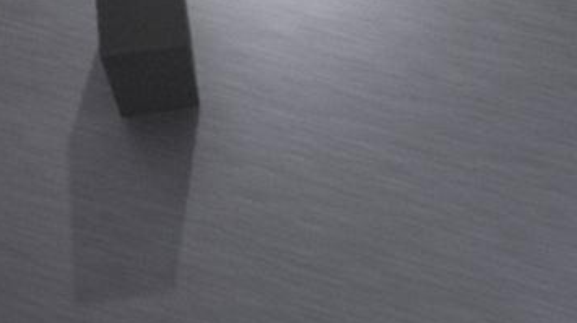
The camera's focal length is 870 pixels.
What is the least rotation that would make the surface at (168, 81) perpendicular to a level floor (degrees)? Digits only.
0
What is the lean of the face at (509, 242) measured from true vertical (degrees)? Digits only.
90
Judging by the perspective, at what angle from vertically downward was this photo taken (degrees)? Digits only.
25
